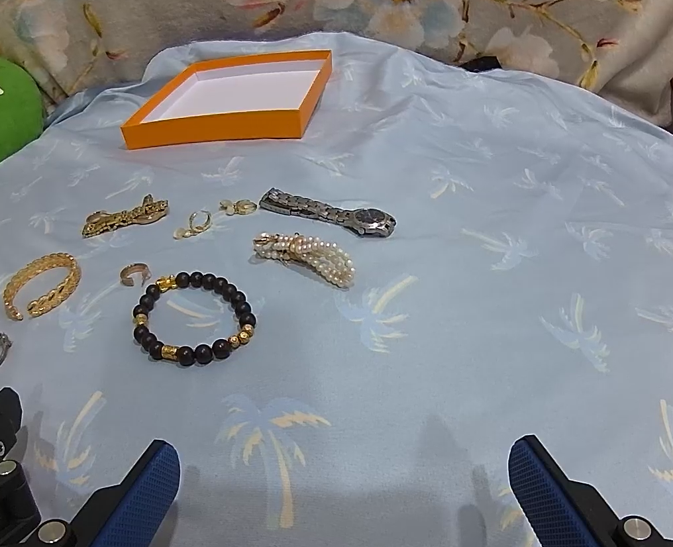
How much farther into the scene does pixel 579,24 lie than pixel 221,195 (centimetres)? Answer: 18.2 centimeters
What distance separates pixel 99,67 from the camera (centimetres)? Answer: 55.6 centimeters
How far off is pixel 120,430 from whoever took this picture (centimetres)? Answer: 14.2 centimeters
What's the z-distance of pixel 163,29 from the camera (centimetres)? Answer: 52.9 centimeters
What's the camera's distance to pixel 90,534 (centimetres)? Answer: 5.9 centimeters
